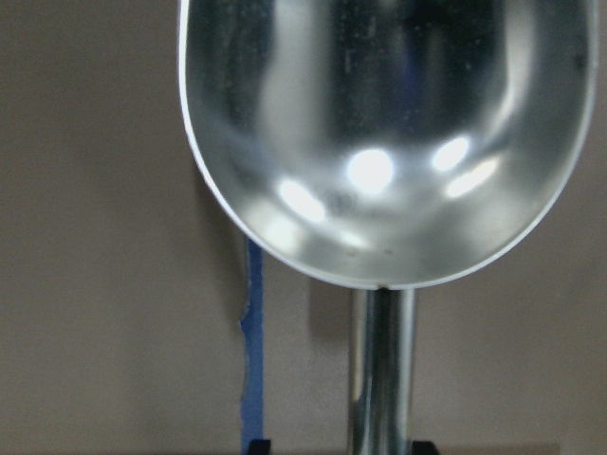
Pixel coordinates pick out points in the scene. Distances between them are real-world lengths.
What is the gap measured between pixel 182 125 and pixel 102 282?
0.226 ft

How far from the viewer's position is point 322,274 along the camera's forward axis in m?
0.12

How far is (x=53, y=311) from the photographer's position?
0.557ft

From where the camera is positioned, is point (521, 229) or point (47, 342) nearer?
point (521, 229)

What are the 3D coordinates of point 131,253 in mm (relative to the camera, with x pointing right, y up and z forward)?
(-64, -10, 161)

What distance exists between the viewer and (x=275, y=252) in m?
0.12

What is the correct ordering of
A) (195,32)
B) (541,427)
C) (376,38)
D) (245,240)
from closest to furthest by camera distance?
(195,32) → (376,38) → (245,240) → (541,427)

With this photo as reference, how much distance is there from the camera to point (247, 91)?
127 millimetres

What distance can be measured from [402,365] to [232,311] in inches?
2.84

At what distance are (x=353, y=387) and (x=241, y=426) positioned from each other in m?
0.09

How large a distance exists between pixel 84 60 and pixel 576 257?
188mm

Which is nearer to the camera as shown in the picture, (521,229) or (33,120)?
(521,229)

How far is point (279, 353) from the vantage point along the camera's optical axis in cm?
18.2

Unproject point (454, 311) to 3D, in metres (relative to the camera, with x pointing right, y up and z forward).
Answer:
(0.061, -0.035, 0.177)

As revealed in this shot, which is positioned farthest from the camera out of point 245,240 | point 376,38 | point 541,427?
point 541,427

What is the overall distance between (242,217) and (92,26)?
2.97 inches

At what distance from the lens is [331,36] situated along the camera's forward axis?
133 mm

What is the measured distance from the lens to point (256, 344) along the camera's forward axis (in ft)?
0.59

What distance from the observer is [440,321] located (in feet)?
0.59

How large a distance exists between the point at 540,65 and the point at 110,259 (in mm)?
155

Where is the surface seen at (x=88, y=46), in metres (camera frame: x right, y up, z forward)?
(-0.066, 0.055, 0.134)

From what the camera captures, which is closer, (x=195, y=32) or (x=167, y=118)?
(x=195, y=32)

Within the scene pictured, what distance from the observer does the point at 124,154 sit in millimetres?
147
